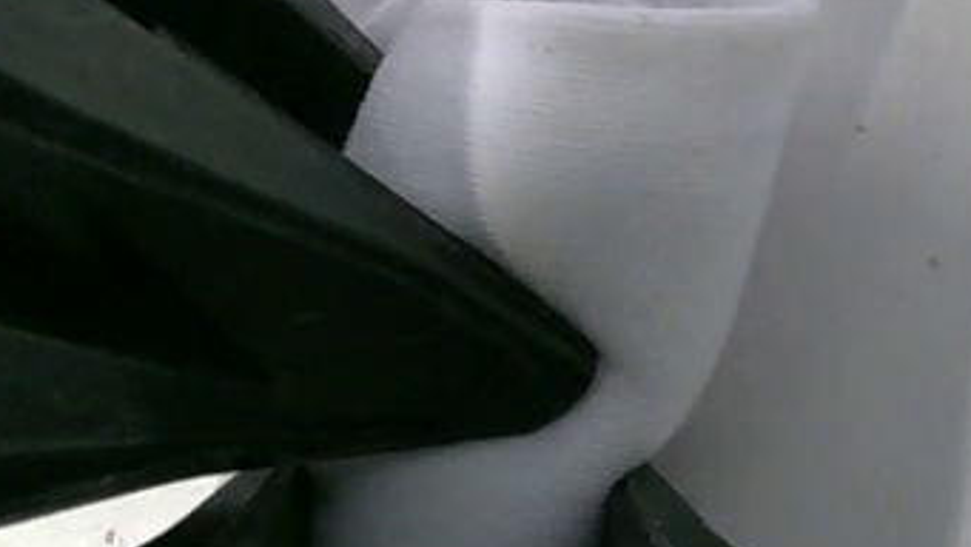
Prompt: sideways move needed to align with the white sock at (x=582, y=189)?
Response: right: 14mm

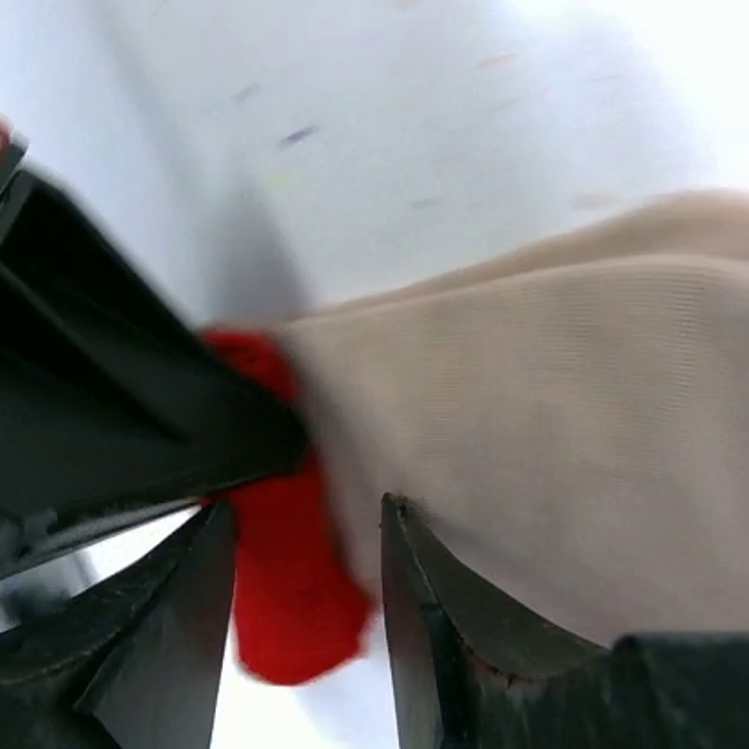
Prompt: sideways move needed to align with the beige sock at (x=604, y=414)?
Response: right: 54mm

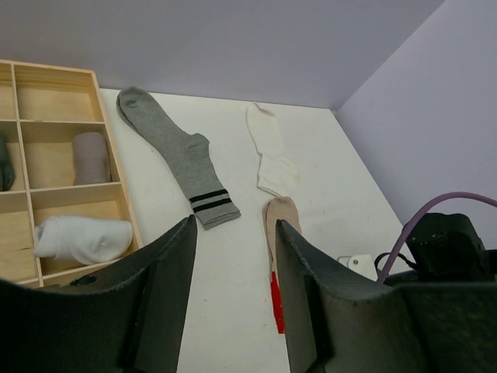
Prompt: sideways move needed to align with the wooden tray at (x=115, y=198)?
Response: left: 193mm

